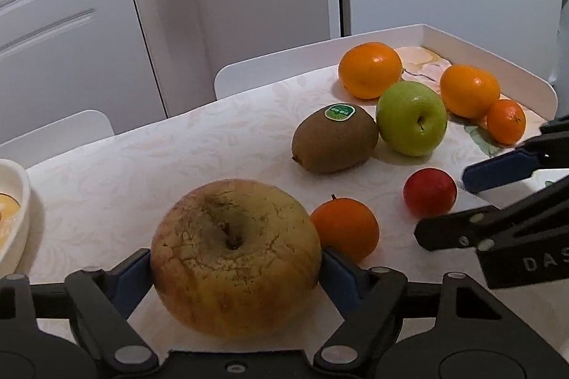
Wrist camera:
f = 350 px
In this photo, with respect to the small red tomato at (429,191), does the large brownish apple at (237,252) appear left or right? Answer: left
In this gripper camera view, is the large brownish apple at (237,252) too wide to fit between fingers that open to 100mm? Yes or no? Answer: no
Compared with the green apple at (411,115), which side is the large brownish apple at (237,252) on in the image, left or right? Answer: left
In this photo, which way must the large brownish apple at (237,252) travel vertically to reach the green apple at (411,115): up or down? Answer: up
